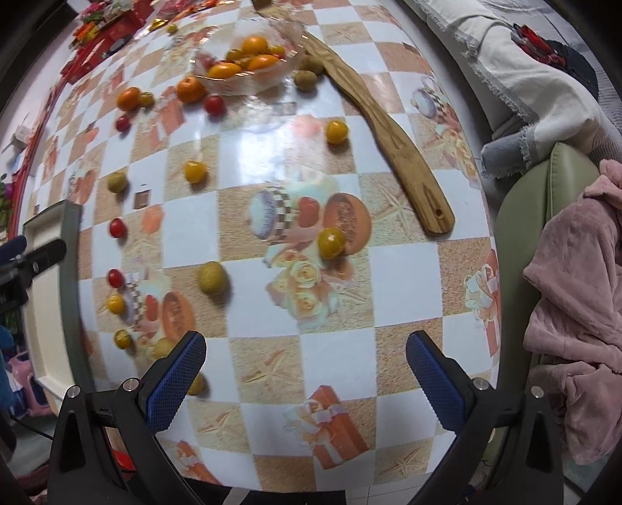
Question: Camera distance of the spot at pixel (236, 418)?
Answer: 0.190 meters, roughly.

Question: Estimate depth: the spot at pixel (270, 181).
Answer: Its depth is about 0.199 meters.

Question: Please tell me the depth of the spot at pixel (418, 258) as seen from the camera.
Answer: It's 0.187 meters away.

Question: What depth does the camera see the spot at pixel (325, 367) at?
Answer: Somewhere near 0.189 meters.

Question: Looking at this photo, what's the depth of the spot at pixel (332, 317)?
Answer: About 0.191 meters from the camera.

